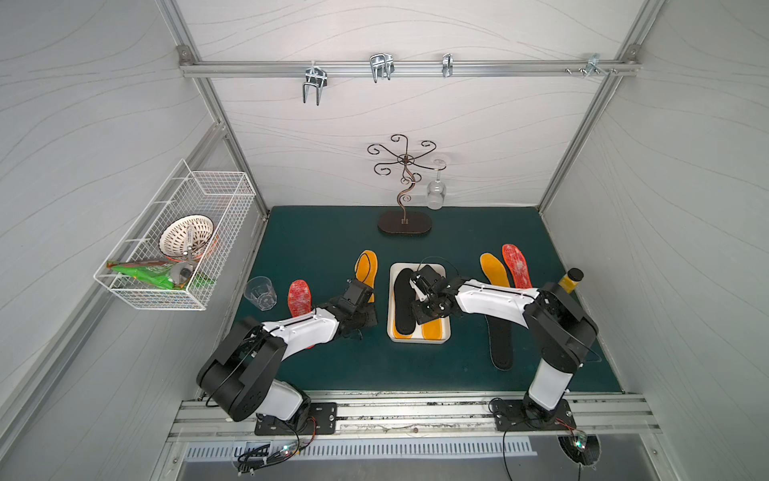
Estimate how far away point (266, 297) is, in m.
0.950
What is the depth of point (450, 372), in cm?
82.8
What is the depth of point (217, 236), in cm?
65.3
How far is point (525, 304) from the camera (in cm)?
51.7
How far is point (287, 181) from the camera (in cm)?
116.7
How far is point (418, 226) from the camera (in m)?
1.178
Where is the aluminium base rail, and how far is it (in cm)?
(474, 416), 76.9 cm
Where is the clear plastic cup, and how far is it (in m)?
(259, 290), 0.957 m
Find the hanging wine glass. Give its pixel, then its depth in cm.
(436, 191), 99.6 cm
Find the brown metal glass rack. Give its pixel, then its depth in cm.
(392, 223), 117.6 cm
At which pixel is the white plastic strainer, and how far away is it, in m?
(187, 237), 0.653 m
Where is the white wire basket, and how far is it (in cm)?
(174, 253), 65.6 cm
